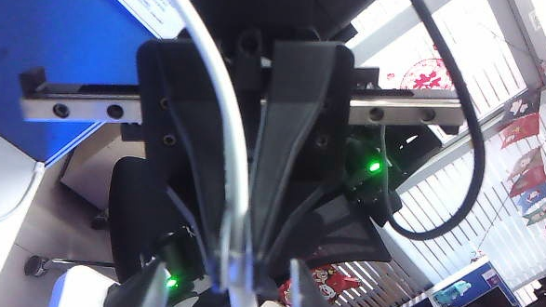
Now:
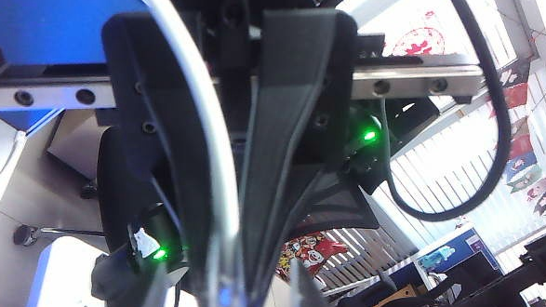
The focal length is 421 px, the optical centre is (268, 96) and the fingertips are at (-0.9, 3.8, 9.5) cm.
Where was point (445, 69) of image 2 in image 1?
[433, 101]
